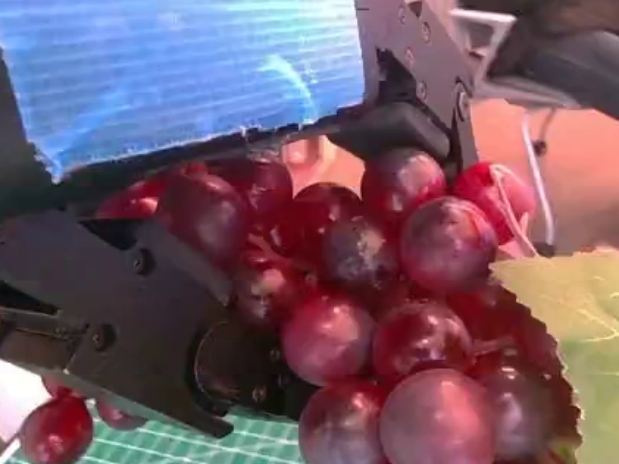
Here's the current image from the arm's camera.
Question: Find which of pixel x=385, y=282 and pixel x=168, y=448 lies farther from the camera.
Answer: pixel x=168, y=448

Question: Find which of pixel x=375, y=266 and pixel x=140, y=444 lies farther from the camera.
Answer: pixel x=140, y=444

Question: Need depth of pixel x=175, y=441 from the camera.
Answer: around 271 mm

